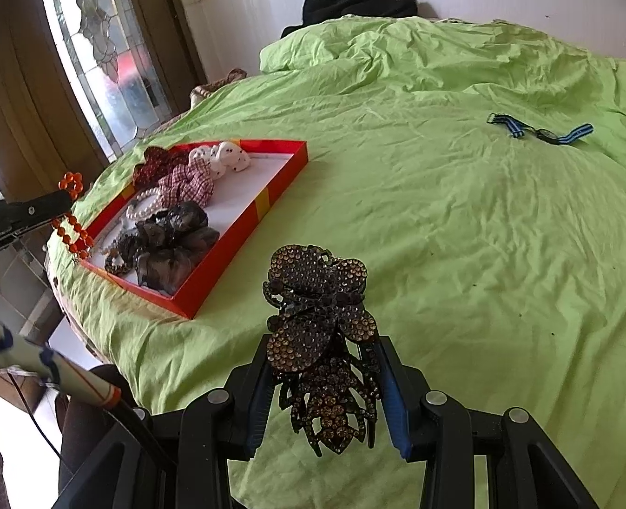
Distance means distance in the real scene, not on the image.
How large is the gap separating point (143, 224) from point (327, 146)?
0.27m

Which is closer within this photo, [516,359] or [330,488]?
[330,488]

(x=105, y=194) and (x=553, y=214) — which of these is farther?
(x=105, y=194)

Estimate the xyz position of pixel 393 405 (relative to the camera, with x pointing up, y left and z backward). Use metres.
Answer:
(-0.047, -0.025, -0.077)

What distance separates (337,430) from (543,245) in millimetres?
257

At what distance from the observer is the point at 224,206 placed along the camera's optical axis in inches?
12.69

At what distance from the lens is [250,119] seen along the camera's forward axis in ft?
1.67

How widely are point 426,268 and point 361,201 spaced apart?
108mm

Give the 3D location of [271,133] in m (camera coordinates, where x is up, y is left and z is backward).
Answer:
(0.208, 0.073, -0.456)

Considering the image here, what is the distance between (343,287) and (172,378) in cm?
16.8

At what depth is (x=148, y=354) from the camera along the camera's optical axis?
203 mm

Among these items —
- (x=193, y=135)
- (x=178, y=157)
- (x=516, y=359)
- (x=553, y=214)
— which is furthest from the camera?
(x=193, y=135)

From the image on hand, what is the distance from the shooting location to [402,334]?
18.1 centimetres

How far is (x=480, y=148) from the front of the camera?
331 mm

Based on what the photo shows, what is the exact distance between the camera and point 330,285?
0.347 feet

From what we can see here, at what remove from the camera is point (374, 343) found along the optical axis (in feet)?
0.32

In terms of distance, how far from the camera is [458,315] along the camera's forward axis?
0.597 ft

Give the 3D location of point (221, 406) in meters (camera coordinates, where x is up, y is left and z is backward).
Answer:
(-0.042, 0.026, -0.069)

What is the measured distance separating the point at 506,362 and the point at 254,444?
16.8 cm

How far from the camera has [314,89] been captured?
21.91 inches

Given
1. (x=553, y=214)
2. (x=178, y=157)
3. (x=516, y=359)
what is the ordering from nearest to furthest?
(x=516, y=359) → (x=553, y=214) → (x=178, y=157)

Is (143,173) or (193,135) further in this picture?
(193,135)

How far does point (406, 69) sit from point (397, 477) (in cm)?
67.7
